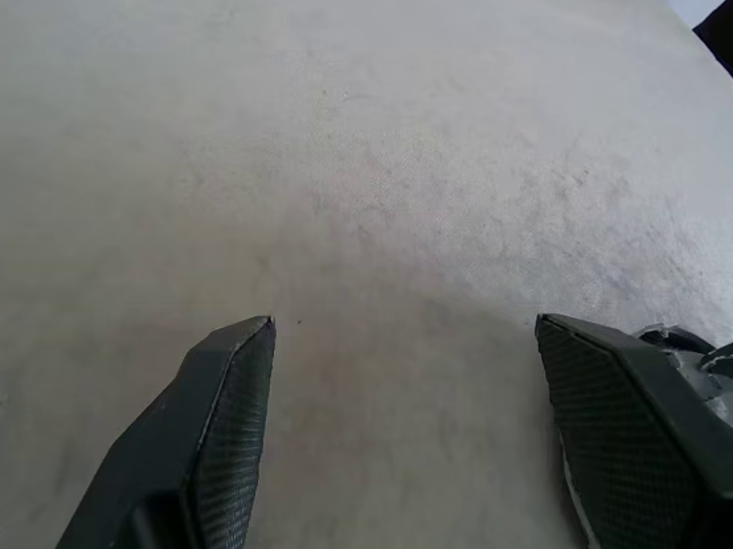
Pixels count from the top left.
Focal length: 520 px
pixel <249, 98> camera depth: 17.2 cm
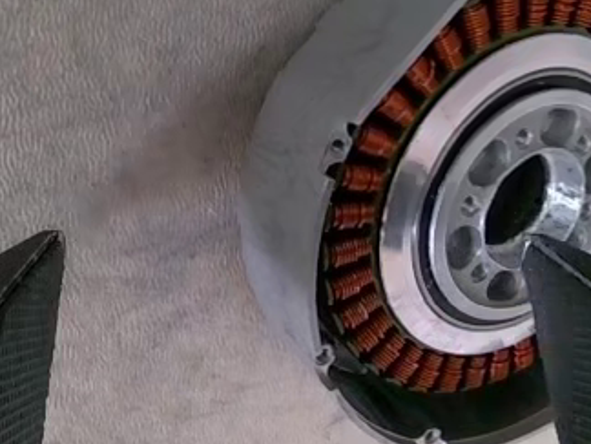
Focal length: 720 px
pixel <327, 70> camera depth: 10.8 cm
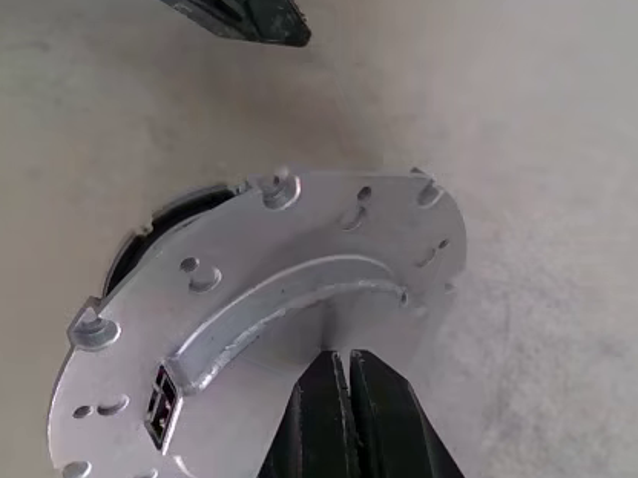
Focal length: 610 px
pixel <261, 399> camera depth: 10.5 cm
